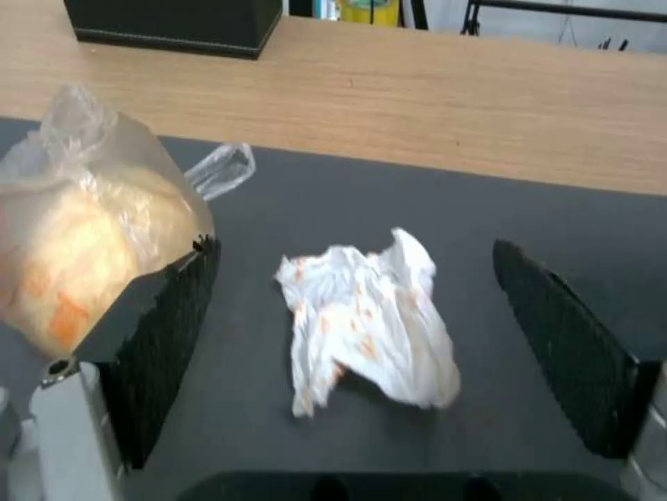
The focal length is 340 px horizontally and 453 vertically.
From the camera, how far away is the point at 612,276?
0.598 ft

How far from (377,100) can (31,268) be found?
23.5 centimetres

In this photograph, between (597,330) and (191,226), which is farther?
(191,226)

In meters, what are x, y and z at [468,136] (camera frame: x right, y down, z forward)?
(0.099, -0.066, 0.253)

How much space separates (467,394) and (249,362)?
0.292 feet

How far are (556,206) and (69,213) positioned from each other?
248 mm

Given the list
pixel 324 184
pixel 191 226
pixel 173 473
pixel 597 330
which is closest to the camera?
pixel 597 330

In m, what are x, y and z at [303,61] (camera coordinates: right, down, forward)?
(-0.030, -0.135, 0.316)

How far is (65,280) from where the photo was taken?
111mm

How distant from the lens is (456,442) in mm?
127

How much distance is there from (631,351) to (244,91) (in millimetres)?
277

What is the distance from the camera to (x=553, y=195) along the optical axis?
0.22m

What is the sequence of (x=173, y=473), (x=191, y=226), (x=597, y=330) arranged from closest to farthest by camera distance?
1. (x=597, y=330)
2. (x=173, y=473)
3. (x=191, y=226)

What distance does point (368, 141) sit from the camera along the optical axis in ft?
0.80

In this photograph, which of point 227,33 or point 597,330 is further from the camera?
point 227,33

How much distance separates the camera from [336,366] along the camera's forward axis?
0.13 m

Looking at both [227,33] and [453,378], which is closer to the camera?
[453,378]

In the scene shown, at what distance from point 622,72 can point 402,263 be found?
13.84 inches

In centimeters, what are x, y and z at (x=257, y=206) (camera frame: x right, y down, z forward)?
(-4.4, -2.0, 19.0)

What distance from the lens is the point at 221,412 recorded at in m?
0.13

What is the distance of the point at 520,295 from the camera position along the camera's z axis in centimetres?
10.8

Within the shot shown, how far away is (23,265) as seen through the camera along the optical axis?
113 millimetres

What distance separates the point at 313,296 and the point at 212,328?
44 mm
